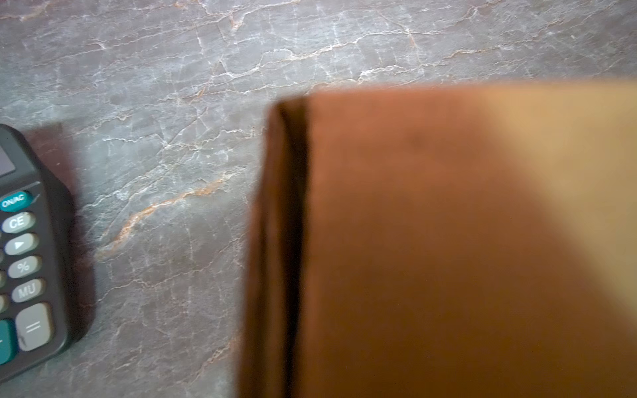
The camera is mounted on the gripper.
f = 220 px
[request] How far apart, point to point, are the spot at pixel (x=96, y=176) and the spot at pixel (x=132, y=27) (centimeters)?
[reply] 16
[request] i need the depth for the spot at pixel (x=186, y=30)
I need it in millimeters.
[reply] 227
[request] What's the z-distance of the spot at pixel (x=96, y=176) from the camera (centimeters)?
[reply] 18
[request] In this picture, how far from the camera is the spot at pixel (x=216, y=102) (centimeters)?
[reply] 20
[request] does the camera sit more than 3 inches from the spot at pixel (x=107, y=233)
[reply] Yes.
